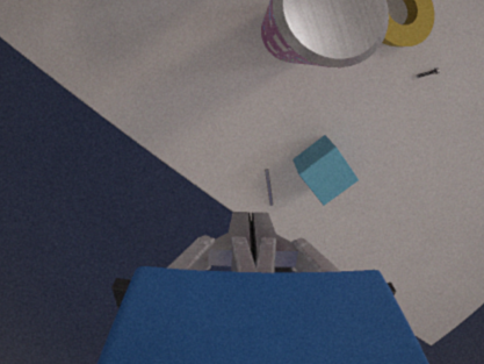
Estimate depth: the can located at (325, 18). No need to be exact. Approx. 0.10 meters.
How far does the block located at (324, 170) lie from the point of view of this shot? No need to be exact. Approx. 0.23 meters.
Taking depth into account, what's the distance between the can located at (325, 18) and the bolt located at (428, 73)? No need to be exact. Approx. 0.19 meters.
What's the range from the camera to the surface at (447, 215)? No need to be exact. Approx. 0.29 meters.
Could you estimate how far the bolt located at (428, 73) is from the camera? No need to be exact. Approx. 0.23 meters.
